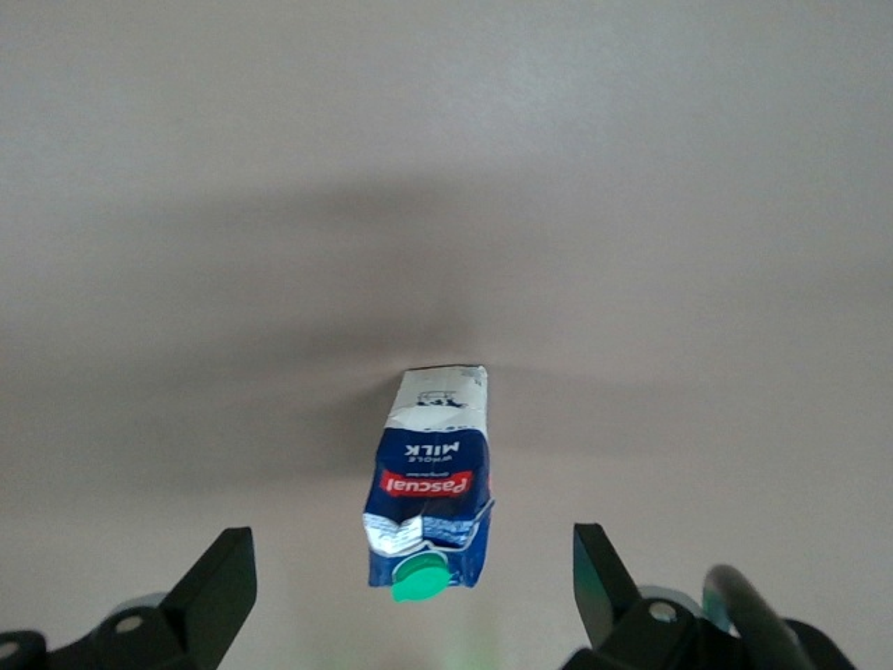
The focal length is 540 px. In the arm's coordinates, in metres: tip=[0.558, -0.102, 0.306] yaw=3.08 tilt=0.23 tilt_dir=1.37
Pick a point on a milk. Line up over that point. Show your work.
Milk: pixel (430, 482)
Where the gripper would land: (444, 285)
Error right in the image ≈ -0.005 m
Error up in the image ≈ -0.084 m
Image right, in the arm's axes = (cos(yaw), sin(yaw)) = (cos(3.08), sin(3.08)) = (-0.998, 0.062)
Image up, in the arm's axes = (-sin(yaw), cos(yaw)) = (-0.062, -0.998)
Move = error right × image right + error up × image up = -0.005 × (-0.998, 0.062) + (-0.084) × (-0.062, -0.998) = (0.010, 0.084) m
Target = tip + move = (0.558, -0.102) + (0.010, 0.084) = (0.568, -0.018) m
Length of the move = √(0.010² + 0.084²) = 0.085 m
Lined up before moving (within 0.02 m)? 0.085 ≥ 0.02, so no
